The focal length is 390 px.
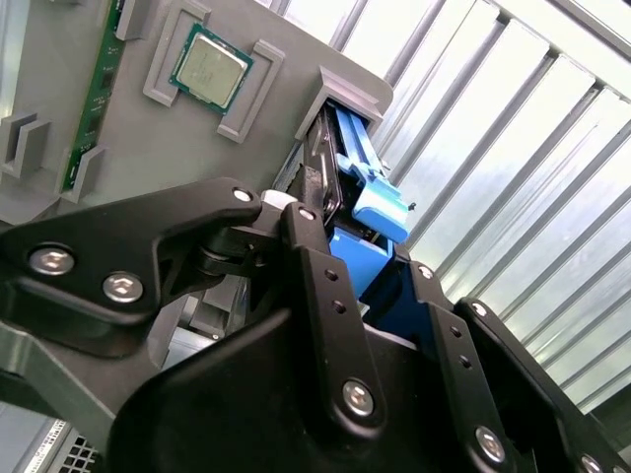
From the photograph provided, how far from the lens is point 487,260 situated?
0.318 m

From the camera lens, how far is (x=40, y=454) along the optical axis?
404 millimetres

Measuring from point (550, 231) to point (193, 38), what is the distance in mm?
288

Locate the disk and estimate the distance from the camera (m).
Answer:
(367, 202), 0.122 m

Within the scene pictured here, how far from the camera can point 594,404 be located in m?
0.411

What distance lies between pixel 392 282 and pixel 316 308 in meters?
0.056

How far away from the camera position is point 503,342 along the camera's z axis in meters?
0.104

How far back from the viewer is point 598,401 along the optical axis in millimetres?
409

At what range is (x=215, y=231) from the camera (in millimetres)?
102

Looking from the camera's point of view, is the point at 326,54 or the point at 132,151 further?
the point at 132,151

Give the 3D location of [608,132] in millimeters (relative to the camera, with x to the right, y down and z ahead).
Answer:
(202, -70, 265)

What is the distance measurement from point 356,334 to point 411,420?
0.061ft

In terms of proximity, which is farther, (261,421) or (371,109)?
(371,109)

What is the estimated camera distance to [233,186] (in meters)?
0.116

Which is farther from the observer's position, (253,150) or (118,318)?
(253,150)

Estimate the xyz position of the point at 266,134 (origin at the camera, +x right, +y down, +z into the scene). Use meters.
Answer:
(-0.031, -0.065, 0.255)

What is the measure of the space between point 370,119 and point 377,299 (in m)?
0.113

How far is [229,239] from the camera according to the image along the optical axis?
0.347 feet
